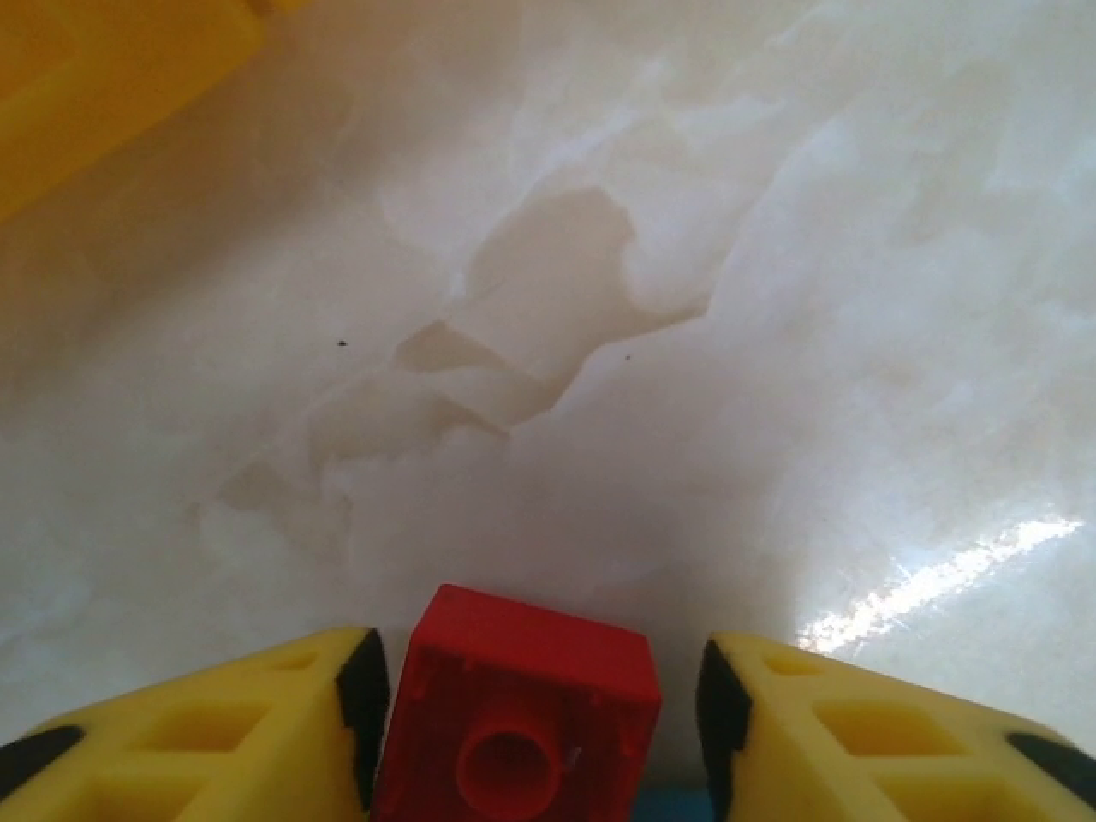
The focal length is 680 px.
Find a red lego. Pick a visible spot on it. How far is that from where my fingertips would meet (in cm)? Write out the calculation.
Where the fingertips would meet: pixel (542, 662), depth ≈ 9.4 cm
Red lego: pixel (523, 694), depth ≈ 8.4 cm
Ahead = object depth − fingertip depth = 8.4 − 9.4 = -1.0 cm
Right of the fingertips ≈ -0.3 cm
Down from the fingertips ≈ 0.1 cm
Distance = √(ahead² + right² + down²) = √((-1.0)² + (-0.3)² + 0.1²) = 1.0 cm
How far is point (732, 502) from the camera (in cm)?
10.2
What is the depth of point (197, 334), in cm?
10.5
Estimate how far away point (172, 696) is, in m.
0.070
